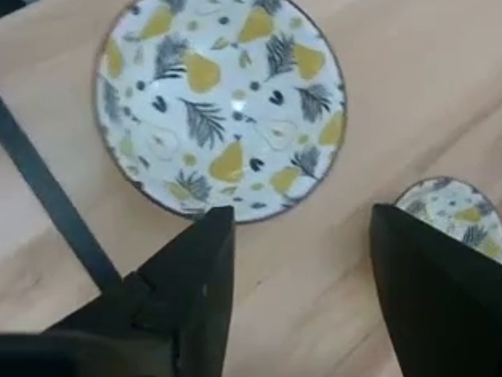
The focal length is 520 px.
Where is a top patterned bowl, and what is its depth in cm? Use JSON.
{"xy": [222, 90], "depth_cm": 28.3}
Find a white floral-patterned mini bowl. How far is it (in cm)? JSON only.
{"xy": [443, 201], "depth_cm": 45.6}
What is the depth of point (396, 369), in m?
0.457
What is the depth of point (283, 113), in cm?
27.6
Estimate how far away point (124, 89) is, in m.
0.261
